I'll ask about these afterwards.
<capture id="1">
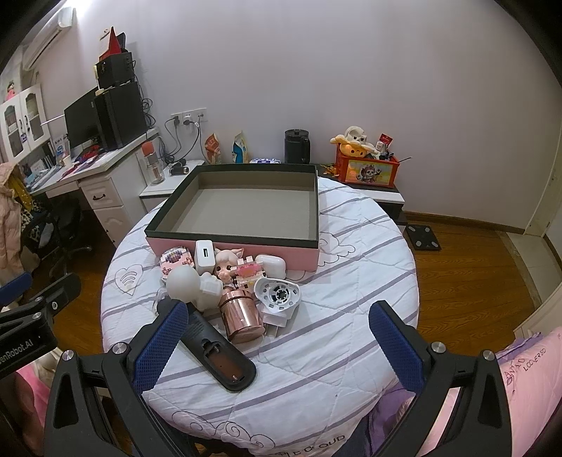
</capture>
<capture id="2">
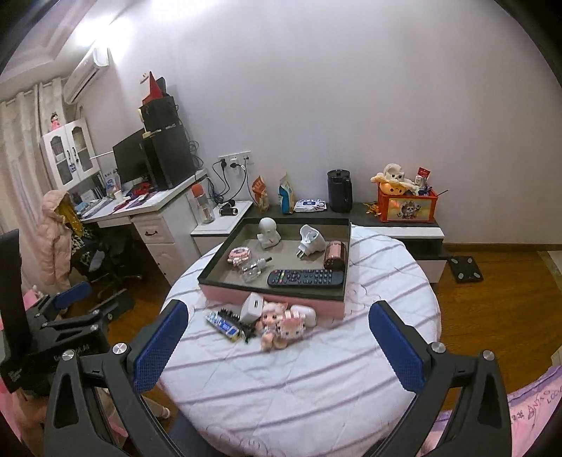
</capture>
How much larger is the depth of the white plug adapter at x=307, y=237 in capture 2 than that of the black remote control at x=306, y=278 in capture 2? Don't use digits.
Seventy-five millimetres.
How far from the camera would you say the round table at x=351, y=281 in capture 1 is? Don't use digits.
Two hundred ninety-nine millimetres.
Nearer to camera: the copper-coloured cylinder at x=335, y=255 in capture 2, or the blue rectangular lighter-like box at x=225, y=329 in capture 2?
The blue rectangular lighter-like box.
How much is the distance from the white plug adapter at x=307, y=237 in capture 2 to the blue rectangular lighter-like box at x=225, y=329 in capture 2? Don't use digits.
Two hundred sixty-six millimetres.
